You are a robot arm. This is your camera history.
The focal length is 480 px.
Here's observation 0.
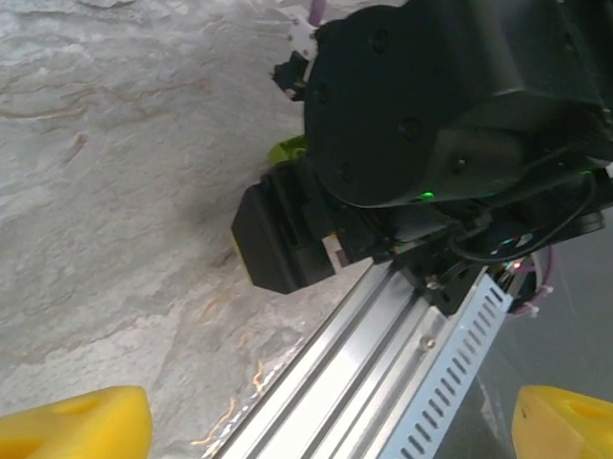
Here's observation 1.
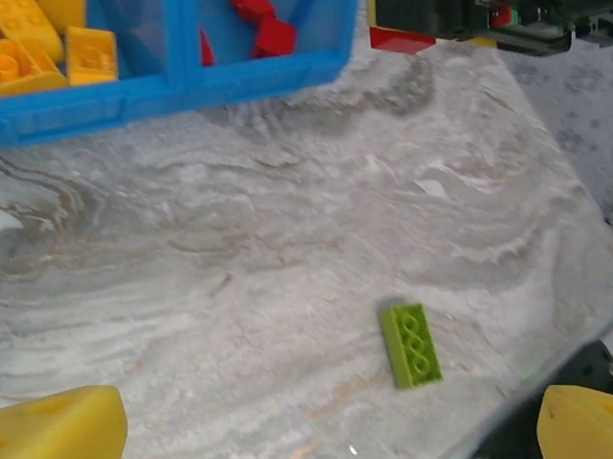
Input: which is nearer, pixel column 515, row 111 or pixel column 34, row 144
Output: Pixel column 34, row 144.
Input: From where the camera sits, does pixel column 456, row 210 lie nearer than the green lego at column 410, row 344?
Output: No.
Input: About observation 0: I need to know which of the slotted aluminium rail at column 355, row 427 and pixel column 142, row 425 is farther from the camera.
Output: The slotted aluminium rail at column 355, row 427.
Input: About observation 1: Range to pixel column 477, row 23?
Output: Approximately 18.1 centimetres.
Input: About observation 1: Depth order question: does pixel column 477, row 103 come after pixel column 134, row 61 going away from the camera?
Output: Yes.
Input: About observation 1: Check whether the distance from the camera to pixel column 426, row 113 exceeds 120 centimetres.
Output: No.
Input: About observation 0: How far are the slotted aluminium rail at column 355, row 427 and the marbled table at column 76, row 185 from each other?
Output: Approximately 24.4 centimetres.
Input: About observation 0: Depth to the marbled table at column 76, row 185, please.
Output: Approximately 29.7 centimetres.
